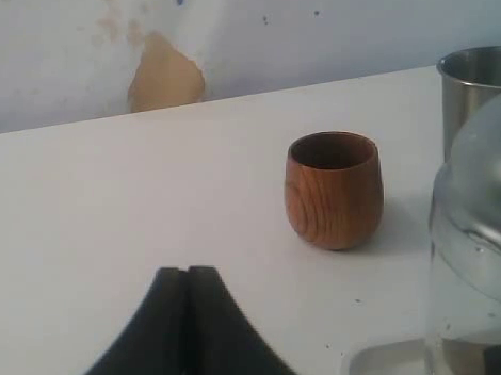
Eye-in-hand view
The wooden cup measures 7.2 cm across.
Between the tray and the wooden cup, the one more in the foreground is the tray.
